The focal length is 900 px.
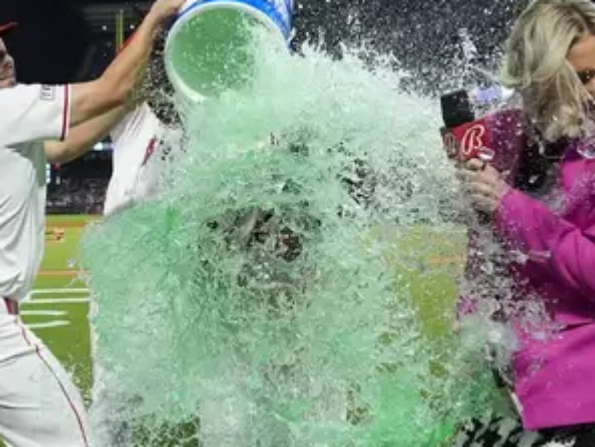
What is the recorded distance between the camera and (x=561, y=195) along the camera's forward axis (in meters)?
2.12

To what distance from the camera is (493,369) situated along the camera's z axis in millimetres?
2182

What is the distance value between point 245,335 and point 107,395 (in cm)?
133

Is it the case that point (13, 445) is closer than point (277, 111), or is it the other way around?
point (277, 111)

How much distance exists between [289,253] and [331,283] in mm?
119

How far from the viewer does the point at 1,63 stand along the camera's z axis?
10.3 ft

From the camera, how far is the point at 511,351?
2128 mm

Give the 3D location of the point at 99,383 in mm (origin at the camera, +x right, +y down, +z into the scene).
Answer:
(-732, 591, 3256)

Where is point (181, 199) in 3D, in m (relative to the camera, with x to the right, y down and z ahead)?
(-0.27, -0.05, 2.07)

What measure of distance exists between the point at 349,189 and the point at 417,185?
0.17 metres

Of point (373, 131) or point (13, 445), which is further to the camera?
point (13, 445)

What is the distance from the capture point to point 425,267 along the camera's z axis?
2150mm

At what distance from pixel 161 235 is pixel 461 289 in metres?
0.75

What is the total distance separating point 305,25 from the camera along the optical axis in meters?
39.3

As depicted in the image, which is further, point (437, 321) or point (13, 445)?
point (13, 445)

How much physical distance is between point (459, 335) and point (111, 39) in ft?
215

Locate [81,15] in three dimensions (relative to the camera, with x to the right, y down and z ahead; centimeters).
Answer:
(-1481, -1420, 6178)

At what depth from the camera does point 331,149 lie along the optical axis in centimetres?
204

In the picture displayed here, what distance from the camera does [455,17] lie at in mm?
40153

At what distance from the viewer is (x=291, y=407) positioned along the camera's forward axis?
2099 mm

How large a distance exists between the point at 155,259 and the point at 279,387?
43 centimetres
